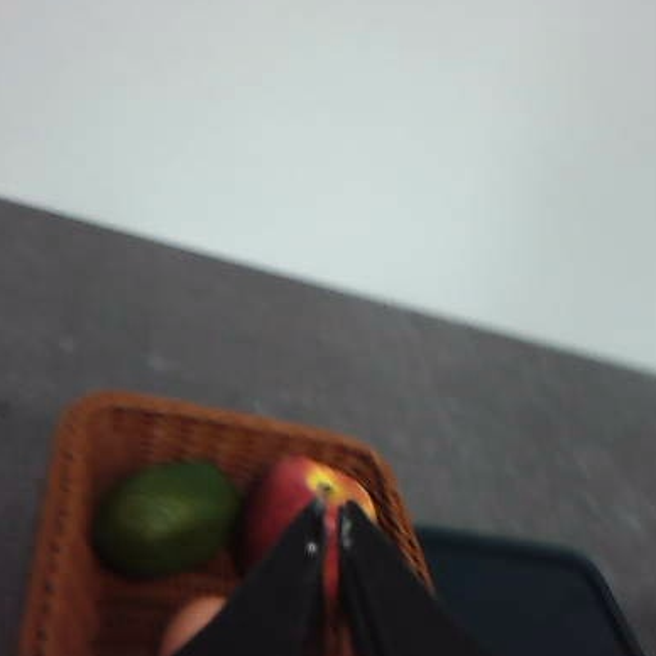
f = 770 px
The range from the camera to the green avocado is 37.7 cm.
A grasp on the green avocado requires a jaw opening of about 5.3 cm.
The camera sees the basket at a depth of 36.3 cm.
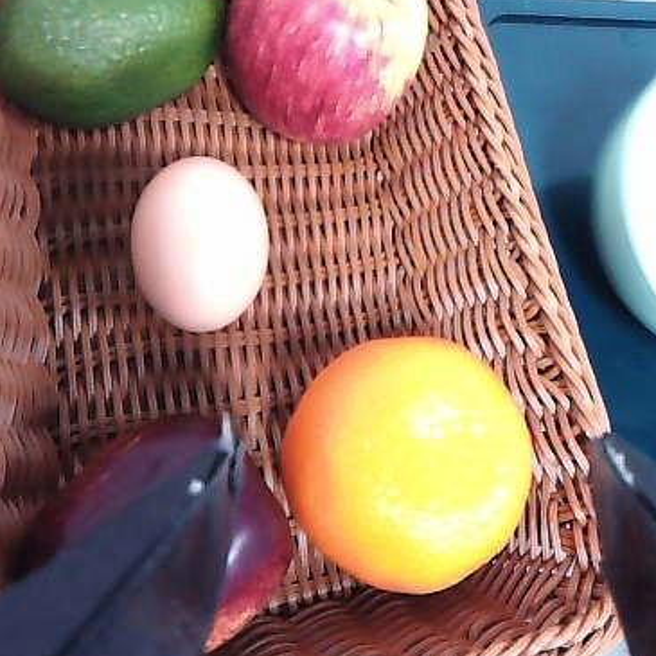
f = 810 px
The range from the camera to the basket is 32.8 cm.
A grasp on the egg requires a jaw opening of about 4.3 cm.
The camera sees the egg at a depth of 25.8 cm.
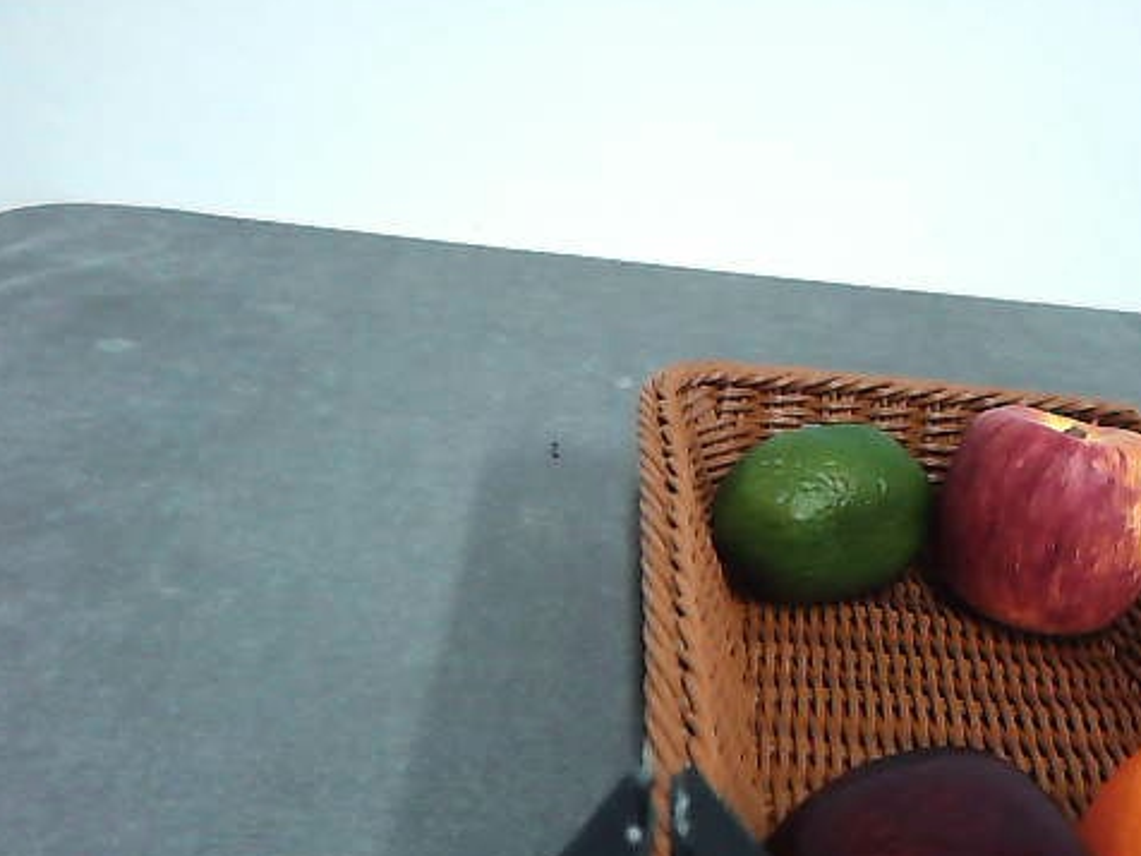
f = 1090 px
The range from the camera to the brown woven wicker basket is 32.4 cm.
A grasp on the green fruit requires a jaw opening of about 7.2 cm.
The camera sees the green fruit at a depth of 33.9 cm.
